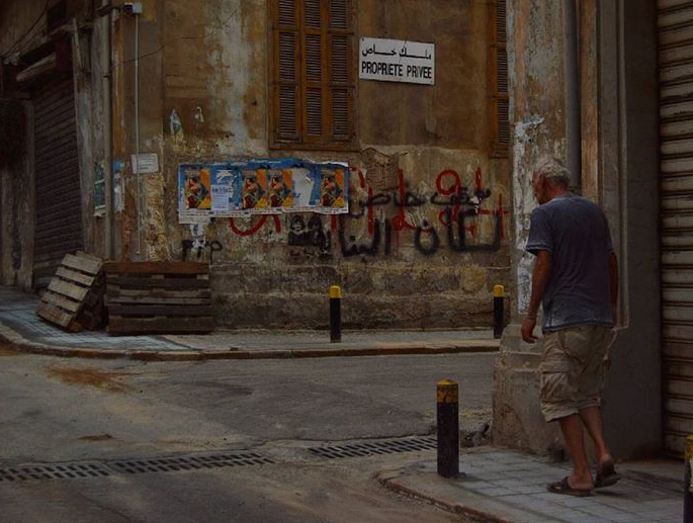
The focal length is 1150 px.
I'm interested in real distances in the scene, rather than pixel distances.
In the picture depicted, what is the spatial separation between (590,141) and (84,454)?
13.2 feet

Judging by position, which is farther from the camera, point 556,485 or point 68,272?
point 68,272

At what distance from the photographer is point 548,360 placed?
259 inches

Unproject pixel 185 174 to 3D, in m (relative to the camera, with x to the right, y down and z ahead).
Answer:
(-2.39, -1.29, 16.99)

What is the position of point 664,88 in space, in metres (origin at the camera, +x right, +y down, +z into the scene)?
(2.12, -1.16, 7.70)

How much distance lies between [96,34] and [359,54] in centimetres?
407

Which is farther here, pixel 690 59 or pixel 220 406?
pixel 220 406

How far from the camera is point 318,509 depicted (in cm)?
640

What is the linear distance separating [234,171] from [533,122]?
31.3 feet

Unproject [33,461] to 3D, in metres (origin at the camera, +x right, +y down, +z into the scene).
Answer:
(-2.06, 1.32, 7.55)

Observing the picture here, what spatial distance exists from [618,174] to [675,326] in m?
1.07

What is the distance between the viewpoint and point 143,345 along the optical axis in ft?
47.8

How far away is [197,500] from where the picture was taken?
256 inches

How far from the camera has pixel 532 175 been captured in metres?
8.25

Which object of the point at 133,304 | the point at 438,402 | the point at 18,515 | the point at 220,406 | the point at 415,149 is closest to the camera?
the point at 18,515

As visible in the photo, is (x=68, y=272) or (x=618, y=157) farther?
(x=68, y=272)

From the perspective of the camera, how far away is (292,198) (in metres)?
17.7

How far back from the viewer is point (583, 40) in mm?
7770

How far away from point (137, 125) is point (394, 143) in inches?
164

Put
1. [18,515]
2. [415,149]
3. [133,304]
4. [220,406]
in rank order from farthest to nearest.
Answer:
[415,149]
[133,304]
[220,406]
[18,515]

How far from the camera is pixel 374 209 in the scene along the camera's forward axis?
721 inches

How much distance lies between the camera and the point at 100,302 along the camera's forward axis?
16228 mm

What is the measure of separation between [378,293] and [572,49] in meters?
10.8
